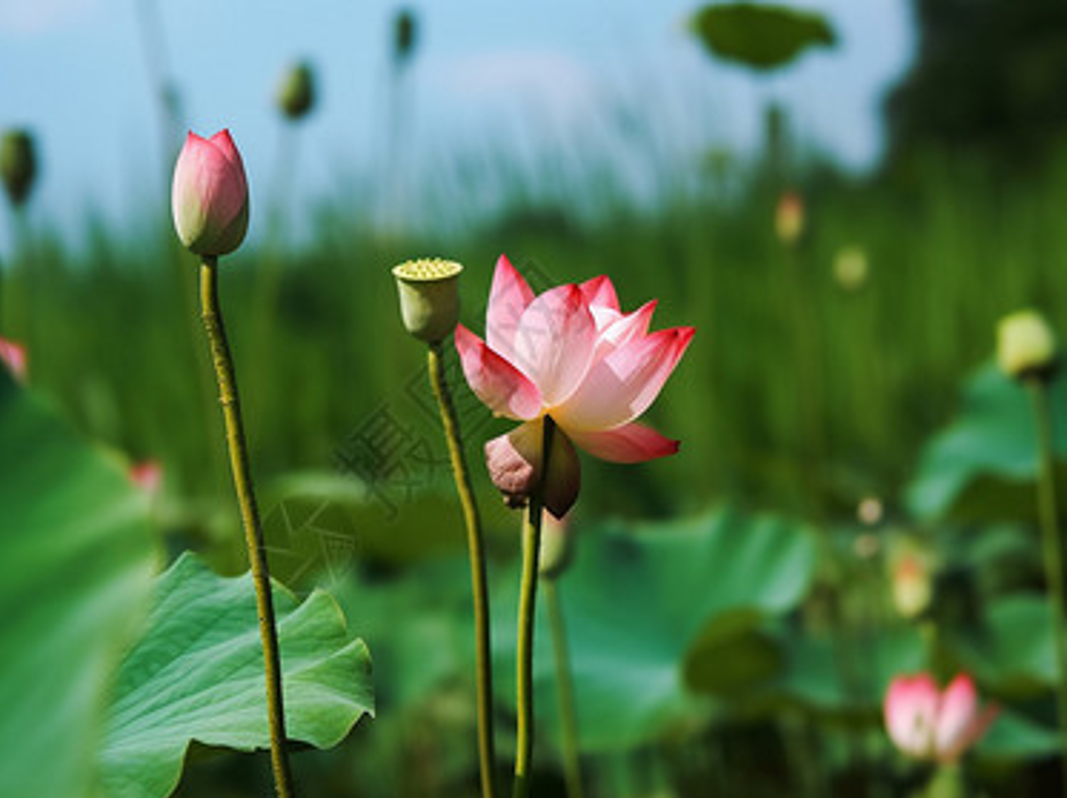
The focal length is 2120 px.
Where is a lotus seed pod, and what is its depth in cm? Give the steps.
Location: (427, 298)
Endpoints: (424, 261), (433, 341)
Size in the image = √((433 - 424)² + (341 - 261)²) = 81 px
True size ≈ 5.9 cm
Depth = focal length · true size / size in the image = 2120 · 5.9 / 81 = 154.4 cm
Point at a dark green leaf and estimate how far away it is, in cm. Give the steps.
Location: (224, 679)
Endpoints: (107, 730), (344, 630)
Size in the image = √((344 - 107)² + (730 - 630)²) = 257 px
True size ≈ 21.5 cm
Depth = focal length · true size / size in the image = 2120 · 21.5 / 257 = 177.4 cm
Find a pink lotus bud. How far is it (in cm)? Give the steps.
Location: (210, 195)
Endpoints: (210, 138), (213, 255)
Size in the image = √((213 - 210)² + (255 - 138)²) = 117 px
True size ≈ 8.3 cm
Depth = focal length · true size / size in the image = 2120 · 8.3 / 117 = 150.4 cm
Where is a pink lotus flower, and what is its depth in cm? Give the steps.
Location: (567, 381)
Endpoints: (562, 516), (570, 284)
Size in the image = √((570 - 562)² + (516 - 284)²) = 232 px
True size ≈ 17.7 cm
Depth = focal length · true size / size in the image = 2120 · 17.7 / 232 = 161.7 cm
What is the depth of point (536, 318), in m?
1.63
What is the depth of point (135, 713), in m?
1.79
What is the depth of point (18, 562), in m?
1.31
